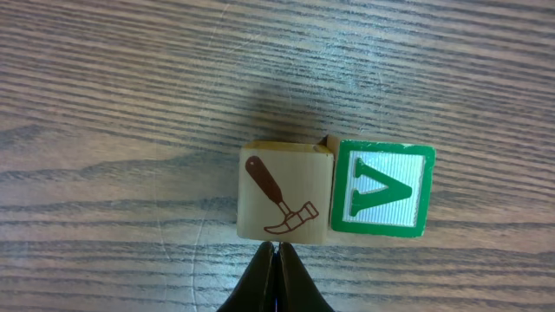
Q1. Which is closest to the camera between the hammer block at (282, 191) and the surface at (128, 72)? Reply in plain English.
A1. The hammer block at (282, 191) is the nearer one.

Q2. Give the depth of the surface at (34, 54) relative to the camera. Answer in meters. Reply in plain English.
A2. It's roughly 0.119 metres from the lens.

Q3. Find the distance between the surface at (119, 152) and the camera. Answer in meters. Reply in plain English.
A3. The surface at (119, 152) sits about 0.122 metres away.

